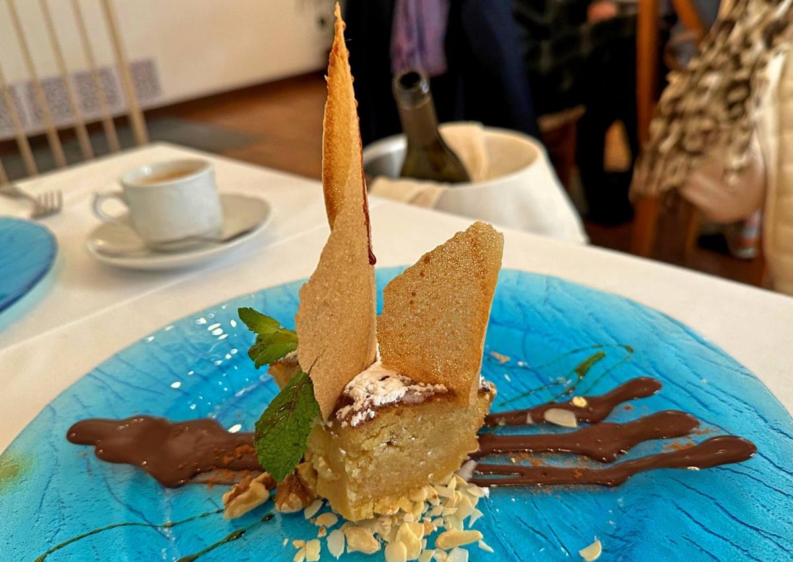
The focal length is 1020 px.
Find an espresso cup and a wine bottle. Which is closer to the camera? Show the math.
Espresso cup: pixel (168, 201), depth ≈ 74.6 cm
Wine bottle: pixel (423, 133), depth ≈ 87.3 cm
Comparison: 74.6 < 87.3
Answer: espresso cup
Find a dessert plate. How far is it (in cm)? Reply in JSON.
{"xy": [197, 253], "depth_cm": 73.8}
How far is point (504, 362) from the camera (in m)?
0.625
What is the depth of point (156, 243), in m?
0.763
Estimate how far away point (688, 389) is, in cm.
57.0
